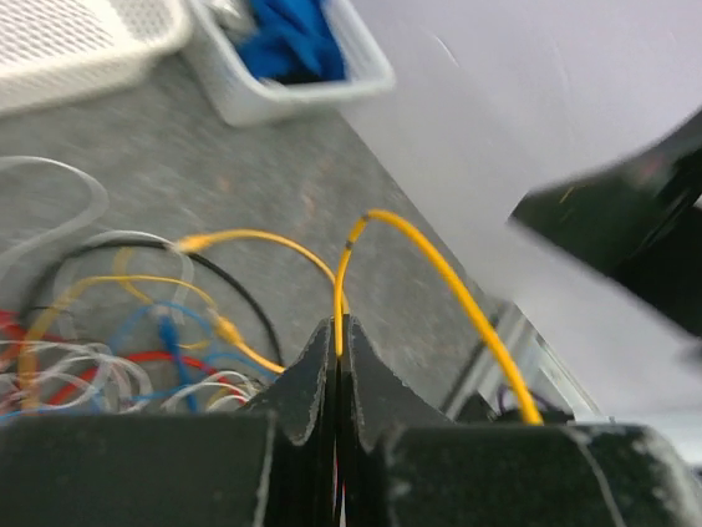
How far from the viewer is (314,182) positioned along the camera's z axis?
0.640 m

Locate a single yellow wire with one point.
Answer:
[439,261]

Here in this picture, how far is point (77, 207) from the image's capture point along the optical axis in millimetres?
439

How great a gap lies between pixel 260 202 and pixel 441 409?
1.093 feet

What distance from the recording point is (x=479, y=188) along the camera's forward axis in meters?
0.720

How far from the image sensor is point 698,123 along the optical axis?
0.206 metres

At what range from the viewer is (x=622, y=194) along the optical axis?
197 millimetres

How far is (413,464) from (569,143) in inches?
26.81

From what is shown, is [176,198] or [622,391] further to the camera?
[622,391]

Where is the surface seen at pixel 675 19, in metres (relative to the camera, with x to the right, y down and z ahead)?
(0.346, -0.261, 0.521)

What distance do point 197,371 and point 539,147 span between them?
51.1 cm

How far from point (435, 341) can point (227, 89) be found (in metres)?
0.401

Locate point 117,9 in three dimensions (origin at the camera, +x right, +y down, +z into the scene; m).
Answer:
(-0.265, -0.288, 0.547)

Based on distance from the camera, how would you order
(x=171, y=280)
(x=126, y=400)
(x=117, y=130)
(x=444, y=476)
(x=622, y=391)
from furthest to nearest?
(x=622, y=391) > (x=117, y=130) > (x=171, y=280) > (x=126, y=400) > (x=444, y=476)

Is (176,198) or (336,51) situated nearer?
(176,198)

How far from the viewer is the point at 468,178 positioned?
72.1 centimetres

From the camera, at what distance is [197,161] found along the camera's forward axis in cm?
54.2

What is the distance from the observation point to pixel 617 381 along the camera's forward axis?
74.1 cm
